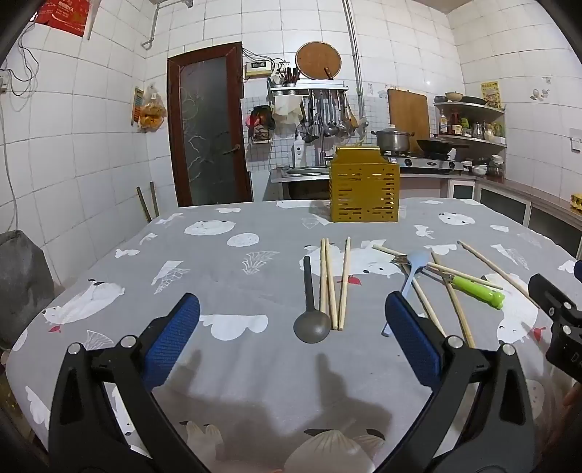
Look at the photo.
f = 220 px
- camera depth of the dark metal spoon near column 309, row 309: 229 mm
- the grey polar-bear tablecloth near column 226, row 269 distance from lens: 322 mm
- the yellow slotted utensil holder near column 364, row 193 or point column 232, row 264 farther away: The yellow slotted utensil holder near column 364, row 193
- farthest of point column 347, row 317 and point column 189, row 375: Point column 347, row 317
